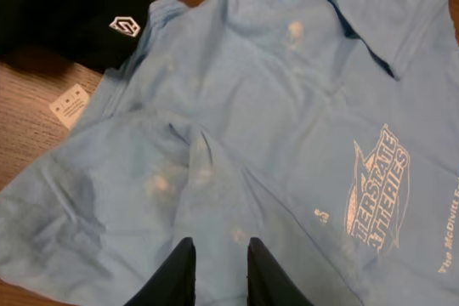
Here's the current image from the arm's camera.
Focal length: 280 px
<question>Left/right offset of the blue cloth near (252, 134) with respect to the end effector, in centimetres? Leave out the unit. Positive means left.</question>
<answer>-2.3</answer>
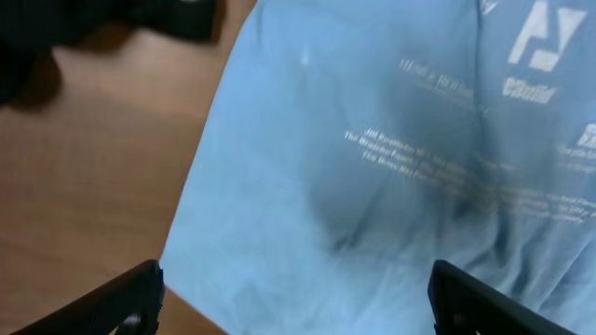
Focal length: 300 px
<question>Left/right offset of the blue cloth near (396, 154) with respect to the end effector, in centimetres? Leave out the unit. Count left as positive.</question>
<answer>-7.7</answer>
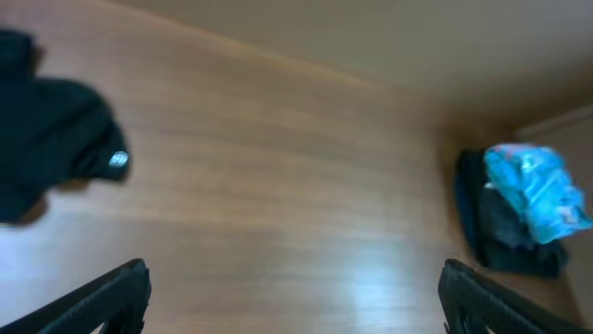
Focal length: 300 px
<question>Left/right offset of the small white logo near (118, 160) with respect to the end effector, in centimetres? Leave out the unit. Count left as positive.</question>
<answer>+25.6</answer>
